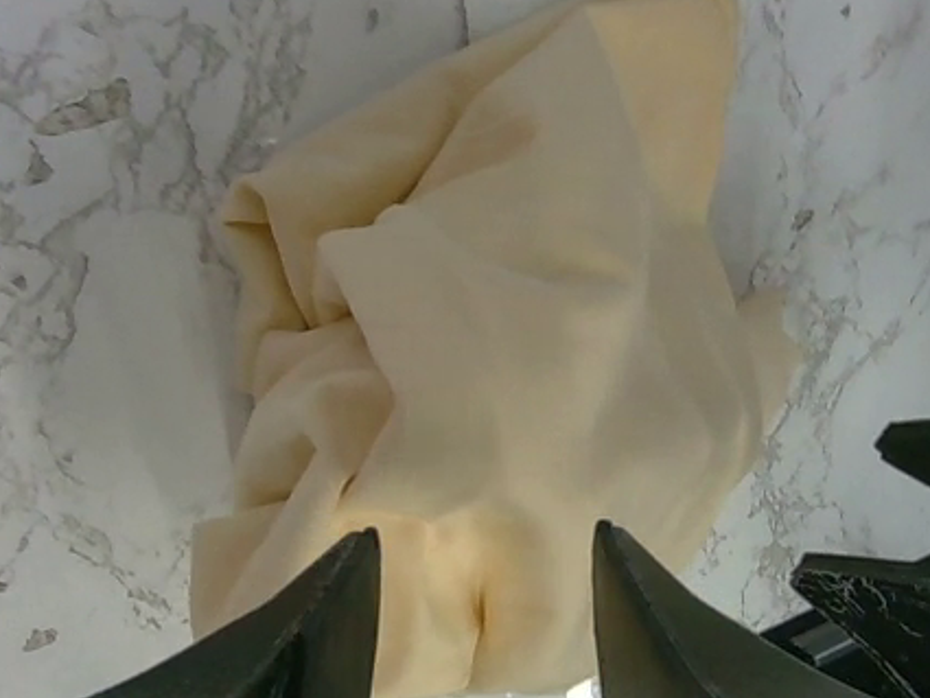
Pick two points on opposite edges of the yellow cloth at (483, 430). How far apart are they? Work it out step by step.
True span ≈ 19.0 cm
Edge pixels: (425, 71), (526, 689)
Span in pixels = √((526 - 425)² + (689 - 71)²) = 626 px
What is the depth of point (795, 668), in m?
0.09
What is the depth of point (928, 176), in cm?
40.1
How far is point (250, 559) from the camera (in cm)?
19.2
